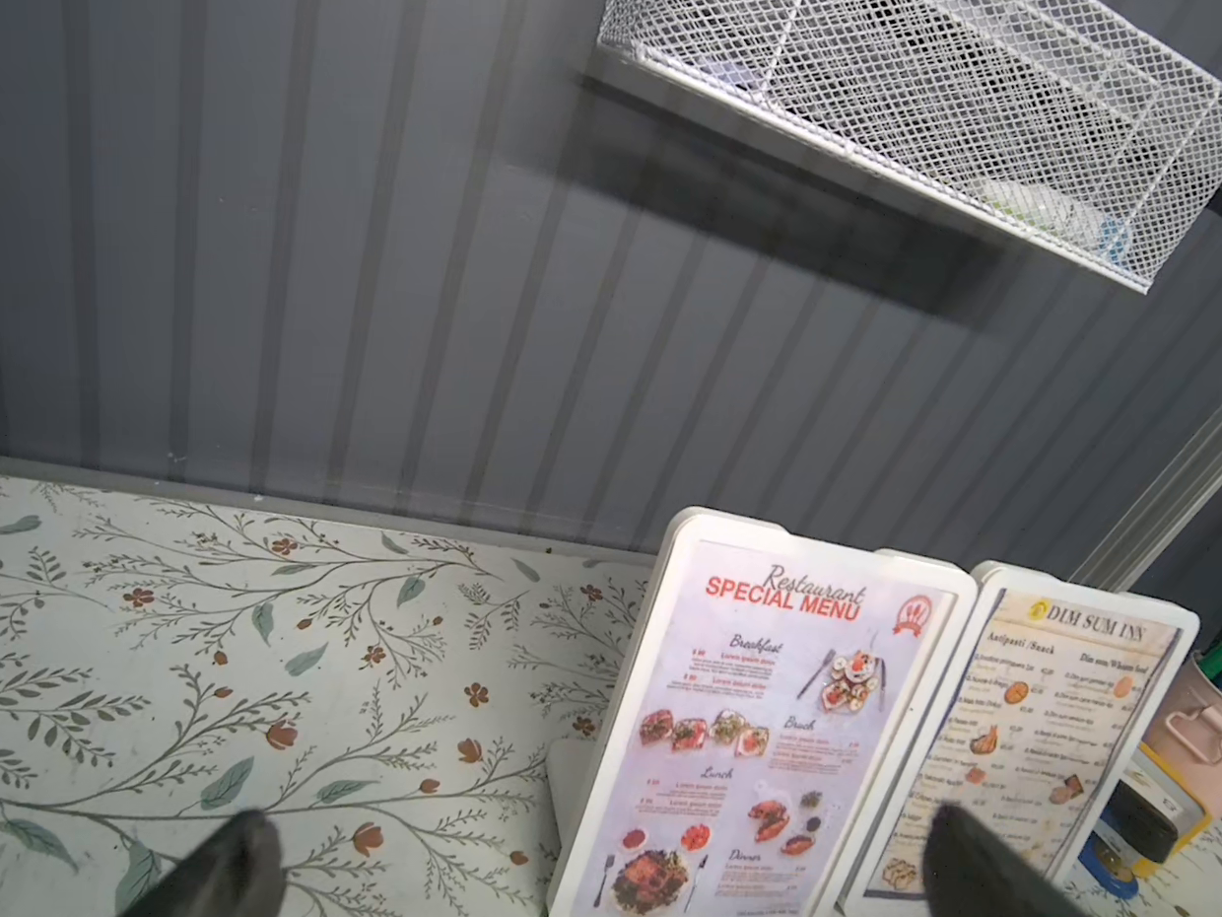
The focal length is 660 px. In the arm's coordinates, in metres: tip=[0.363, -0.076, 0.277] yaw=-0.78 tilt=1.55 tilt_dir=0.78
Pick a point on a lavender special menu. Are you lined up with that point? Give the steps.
Lavender special menu: at (756, 743)
Going straight down, the gripper lands: below the picture
Offset right in the picture ~ 0.130 m
Offset up in the picture ~ 0.159 m
Picture right, in the arm's axes = (cos(yaw), sin(yaw)) = (cos(-0.78), sin(-0.78)) = (0.711, -0.703)
Picture up, in the arm's axes = (-sin(yaw), cos(yaw)) = (0.703, 0.711)
Move = offset right * picture right + offset up * picture up = 0.130 * (0.711, -0.703) + 0.159 * (0.703, 0.711) = (0.204, 0.022) m
New position = tip + move = (0.363, -0.076) + (0.204, 0.022) = (0.567, -0.054) m
Length of the move = sqrt(0.204**2 + 0.022**2) = 0.205 m
Lined up (within 0.02 m)? 0.205 >= 0.02, so no
